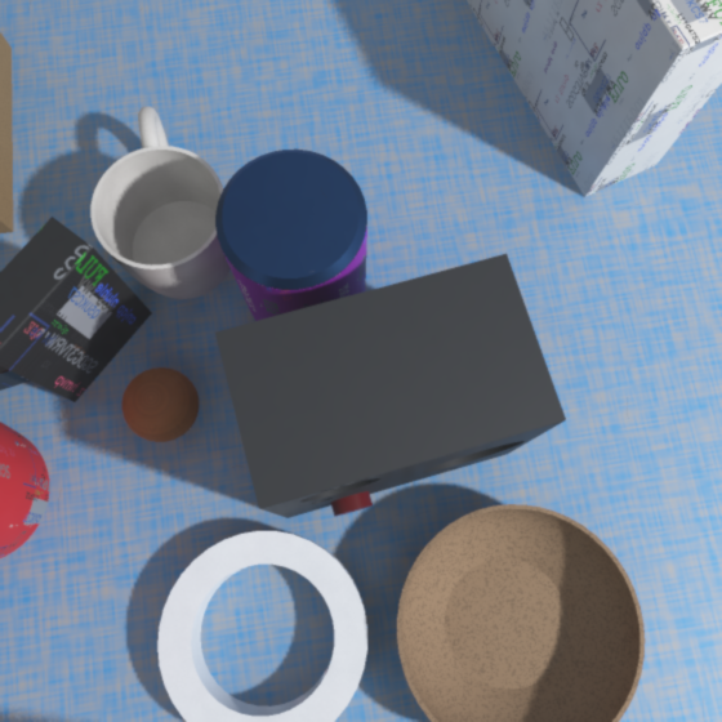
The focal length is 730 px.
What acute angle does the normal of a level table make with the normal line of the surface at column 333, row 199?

About 0°

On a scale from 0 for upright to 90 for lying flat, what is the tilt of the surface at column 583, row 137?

About 0°

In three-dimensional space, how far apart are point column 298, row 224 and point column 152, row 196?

About 15 cm

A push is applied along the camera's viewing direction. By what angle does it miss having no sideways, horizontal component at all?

About 14°

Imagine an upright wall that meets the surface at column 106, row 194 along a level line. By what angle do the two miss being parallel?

About 1°

